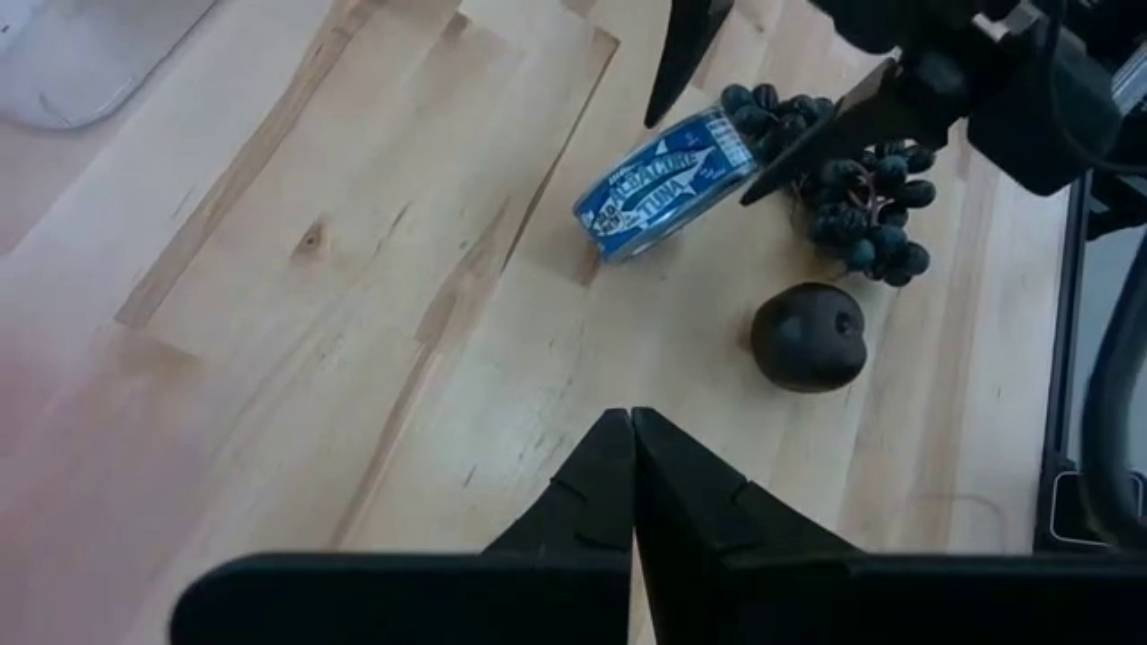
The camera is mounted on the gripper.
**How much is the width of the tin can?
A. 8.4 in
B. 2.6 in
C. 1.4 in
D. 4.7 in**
C.

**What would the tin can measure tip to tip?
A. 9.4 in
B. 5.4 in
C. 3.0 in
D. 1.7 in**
C.

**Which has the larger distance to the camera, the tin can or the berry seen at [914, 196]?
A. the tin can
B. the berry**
B.

